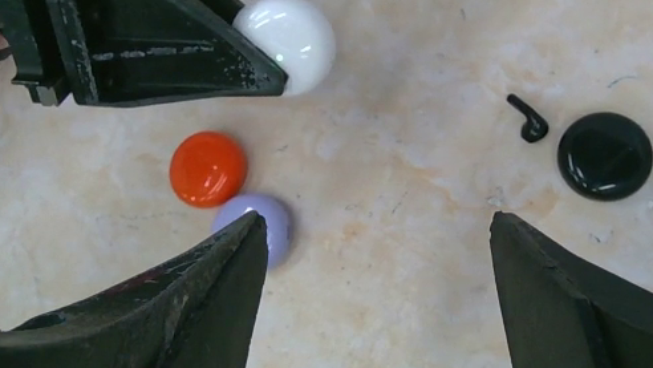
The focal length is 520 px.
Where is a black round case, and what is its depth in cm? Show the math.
Location: (605, 156)
Edge pixels: (558, 156), (652, 156)
Apparent span = 652 - 558 = 94 px
True span ~ 4.7 cm
Depth = focal length * true span / apparent span = 520 * 4.7 / 94 = 26.0 cm
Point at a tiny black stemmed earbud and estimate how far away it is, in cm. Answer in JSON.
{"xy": [528, 120], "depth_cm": 29.5}
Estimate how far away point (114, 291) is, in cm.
8.9
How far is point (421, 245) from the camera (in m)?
0.303
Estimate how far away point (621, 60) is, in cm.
30.2
